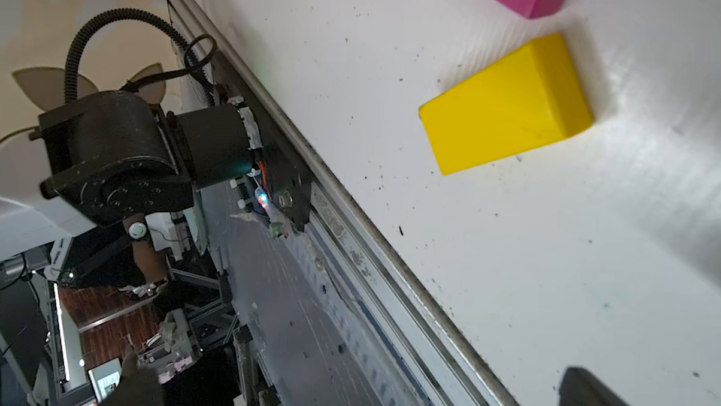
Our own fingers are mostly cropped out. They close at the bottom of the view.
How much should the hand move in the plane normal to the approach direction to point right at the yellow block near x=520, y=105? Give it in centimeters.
right 4.8cm and up 4.9cm

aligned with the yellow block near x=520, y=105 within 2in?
no

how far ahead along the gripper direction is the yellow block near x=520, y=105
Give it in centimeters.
~5.2cm

